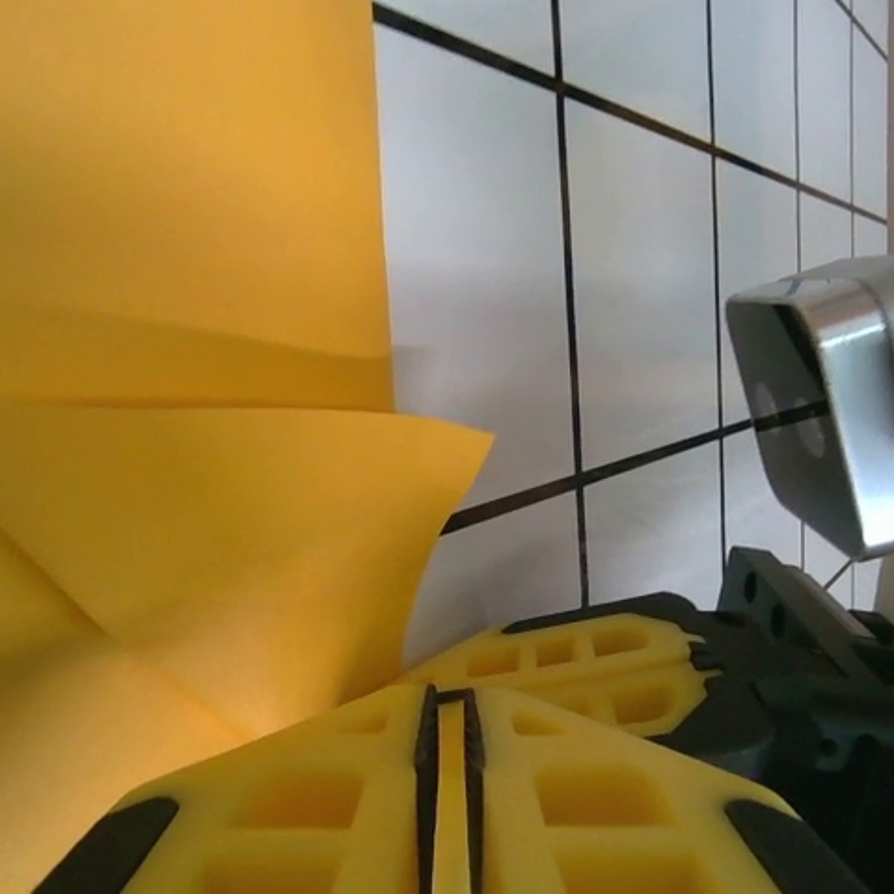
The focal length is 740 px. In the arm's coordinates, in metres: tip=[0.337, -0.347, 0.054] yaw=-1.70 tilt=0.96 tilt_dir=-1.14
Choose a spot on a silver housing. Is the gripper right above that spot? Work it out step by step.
Silver housing: pixel (837, 419)
Going straight down, the gripper lands at: (254, 659)
Error right in the picture ≈ 0.045 m
Error up in the picture ≈ 0.039 m
Picture right, in the arm's axes = (cos(yaw), sin(yaw)) = (cos(-1.70), sin(-1.70)) = (-0.129, -0.992)
Picture up, in the arm's axes = (-sin(yaw), cos(yaw)) = (0.992, -0.129)
Move = error right × picture right + error up × picture up = 0.045 × (-0.129, -0.992) + 0.039 × (0.992, -0.129) = (0.033, -0.050) m
Target = tip + move = (0.337, -0.347) + (0.033, -0.050) = (0.370, -0.397) m
Length of the move = √(0.033² + (-0.050)²) = 0.060 m
Lined up (within 0.02 m)? 0.060 ≥ 0.02, so no
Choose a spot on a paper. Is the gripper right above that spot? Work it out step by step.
Paper: pixel (110, 280)
Going straight down, the gripper lands at: (254, 659)
Error right in the picture ≈ -0.025 m
Error up in the picture ≈ 0.058 m
Picture right, in the arm's axes = (cos(yaw), sin(yaw)) = (cos(-1.70), sin(-1.70)) = (-0.129, -0.992)
Picture up, in the arm's axes = (-sin(yaw), cos(yaw)) = (0.992, -0.129)
Move = error right × picture right + error up × picture up = -0.025 × (-0.129, -0.992) + 0.058 × (0.992, -0.129) = (0.061, 0.017) m
Target = tip + move = (0.337, -0.347) + (0.061, 0.017) = (0.398, -0.330) m
Length of the move = √(0.061² + 0.017²) = 0.063 m
Lined up (within 0.02 m)? 0.063 ≥ 0.02, so no
